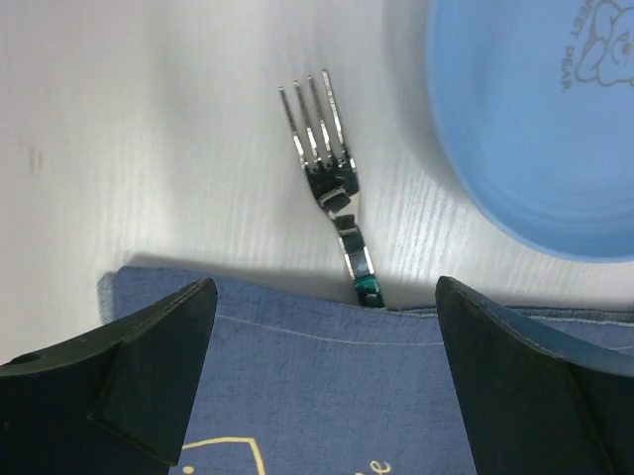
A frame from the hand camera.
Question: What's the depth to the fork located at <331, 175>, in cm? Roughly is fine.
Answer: 19

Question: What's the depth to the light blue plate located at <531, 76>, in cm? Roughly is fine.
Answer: 18

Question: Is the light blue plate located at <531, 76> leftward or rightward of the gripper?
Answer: right

